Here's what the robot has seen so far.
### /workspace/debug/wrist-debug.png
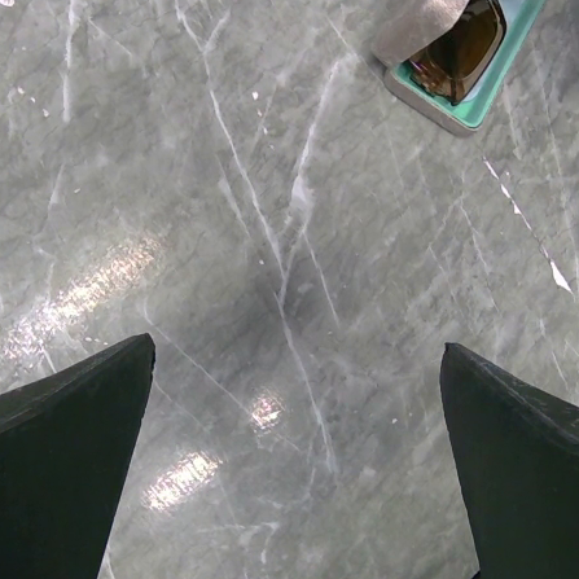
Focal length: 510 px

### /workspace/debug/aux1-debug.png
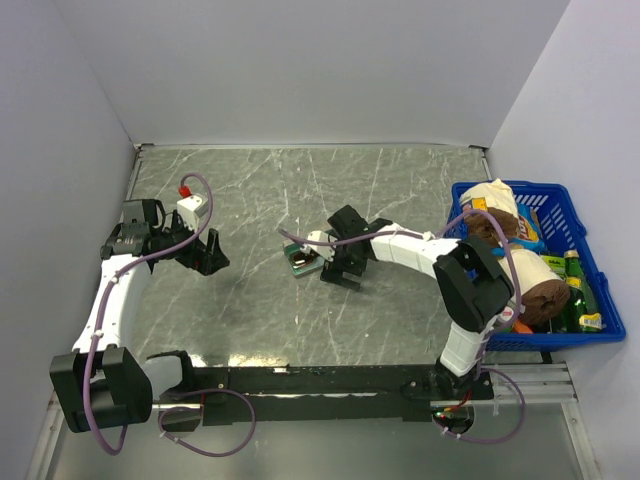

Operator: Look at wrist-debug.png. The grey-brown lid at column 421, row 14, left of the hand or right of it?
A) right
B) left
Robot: A
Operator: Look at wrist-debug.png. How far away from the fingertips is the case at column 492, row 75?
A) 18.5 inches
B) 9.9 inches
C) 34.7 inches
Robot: B
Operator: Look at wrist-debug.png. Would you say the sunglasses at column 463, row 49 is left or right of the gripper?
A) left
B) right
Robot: B
